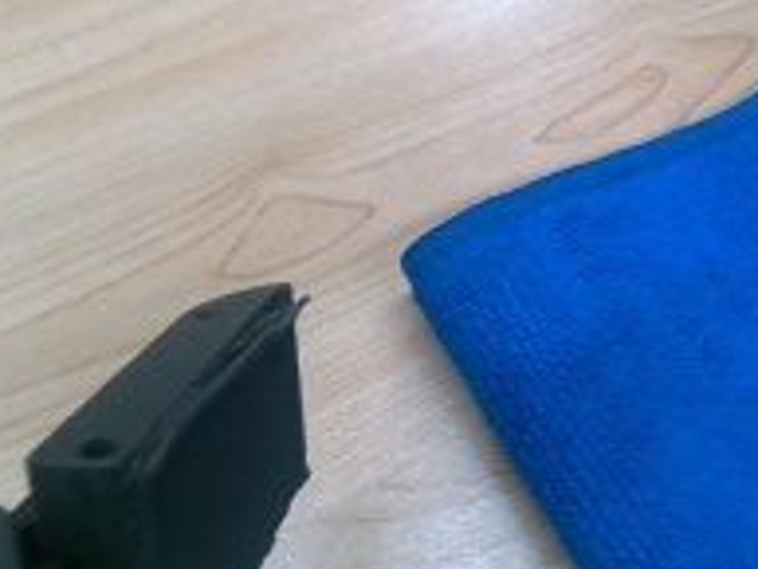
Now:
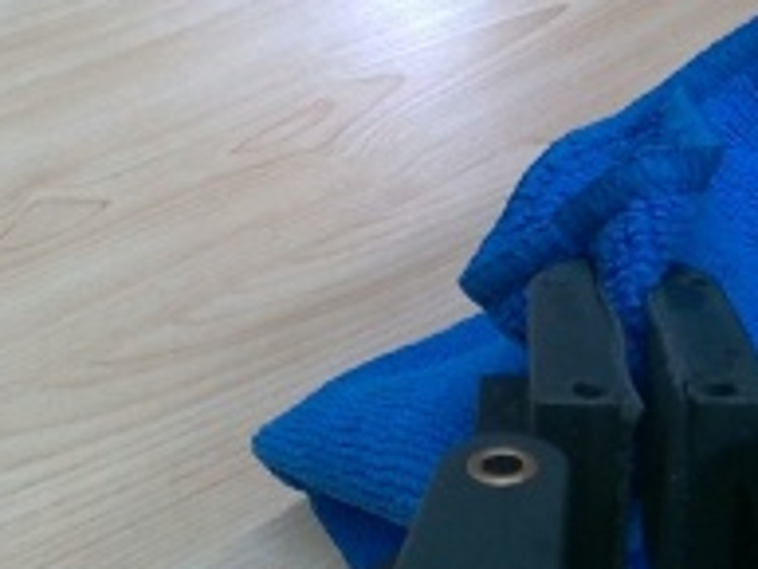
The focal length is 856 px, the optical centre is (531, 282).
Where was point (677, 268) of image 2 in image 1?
moved
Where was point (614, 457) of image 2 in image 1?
on the gripper
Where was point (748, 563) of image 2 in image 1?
on the gripper
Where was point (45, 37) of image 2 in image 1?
out of view
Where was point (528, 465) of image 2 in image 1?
on the gripper
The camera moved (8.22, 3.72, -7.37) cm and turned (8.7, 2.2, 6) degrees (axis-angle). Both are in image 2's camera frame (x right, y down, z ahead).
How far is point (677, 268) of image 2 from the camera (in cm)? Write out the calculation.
Same point in image 1: it moved, so can't triangulate
Depth by eye ≈ 10.4 cm
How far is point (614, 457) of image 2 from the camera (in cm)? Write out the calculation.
Same point in image 1: it moves with the camera, so can't triangulate
Depth by eye ≈ 7.7 cm
